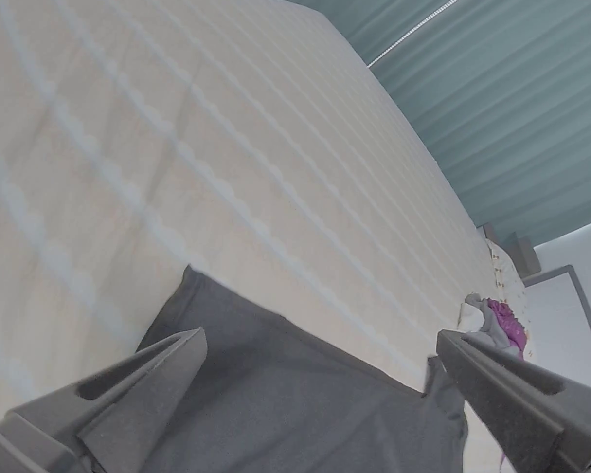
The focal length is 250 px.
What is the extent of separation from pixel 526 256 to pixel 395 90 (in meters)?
1.47

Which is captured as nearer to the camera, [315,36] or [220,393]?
[220,393]

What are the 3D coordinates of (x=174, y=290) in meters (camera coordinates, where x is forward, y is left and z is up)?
(0.197, 0.099, -0.044)

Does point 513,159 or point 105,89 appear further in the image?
point 513,159

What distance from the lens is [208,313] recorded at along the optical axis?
0.20 meters

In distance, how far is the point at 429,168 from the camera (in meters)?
0.93

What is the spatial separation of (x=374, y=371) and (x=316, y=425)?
0.11m

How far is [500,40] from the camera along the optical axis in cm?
78.5

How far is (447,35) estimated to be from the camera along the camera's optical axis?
0.91m

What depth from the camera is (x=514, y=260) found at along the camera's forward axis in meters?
1.44

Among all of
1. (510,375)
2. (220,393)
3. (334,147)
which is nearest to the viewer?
(510,375)

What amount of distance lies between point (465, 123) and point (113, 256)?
5.220ft

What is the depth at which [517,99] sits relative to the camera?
3.005 feet

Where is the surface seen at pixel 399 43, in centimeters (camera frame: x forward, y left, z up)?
(104.0, -53.0, 101.5)

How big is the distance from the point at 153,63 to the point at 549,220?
216.8cm

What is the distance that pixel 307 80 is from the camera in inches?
19.42

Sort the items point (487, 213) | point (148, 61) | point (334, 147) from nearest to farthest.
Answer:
point (148, 61) < point (334, 147) < point (487, 213)

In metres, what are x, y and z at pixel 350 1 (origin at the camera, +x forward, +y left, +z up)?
(0.999, -0.267, 1.252)

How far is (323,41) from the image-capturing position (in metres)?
0.71

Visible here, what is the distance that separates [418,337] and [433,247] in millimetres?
288

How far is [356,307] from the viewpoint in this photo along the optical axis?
0.33m

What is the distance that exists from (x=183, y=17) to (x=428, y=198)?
792mm

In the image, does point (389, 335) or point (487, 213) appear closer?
point (389, 335)
